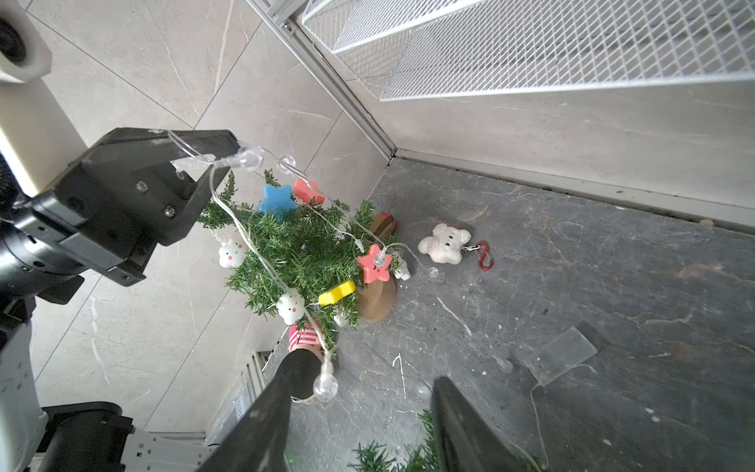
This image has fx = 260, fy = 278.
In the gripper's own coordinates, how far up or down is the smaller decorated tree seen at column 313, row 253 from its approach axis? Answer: Down by 11.3 cm
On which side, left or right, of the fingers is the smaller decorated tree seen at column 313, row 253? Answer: Left
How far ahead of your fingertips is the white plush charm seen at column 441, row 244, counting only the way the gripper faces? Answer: 36.9 cm
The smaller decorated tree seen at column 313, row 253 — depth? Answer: 40.3 cm
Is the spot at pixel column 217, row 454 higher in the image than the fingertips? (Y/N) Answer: N
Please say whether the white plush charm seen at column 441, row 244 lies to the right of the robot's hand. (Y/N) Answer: Y
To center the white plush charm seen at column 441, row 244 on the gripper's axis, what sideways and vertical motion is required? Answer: Right by 14.0 cm; down by 14.3 cm
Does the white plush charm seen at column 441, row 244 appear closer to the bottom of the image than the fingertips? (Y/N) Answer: N
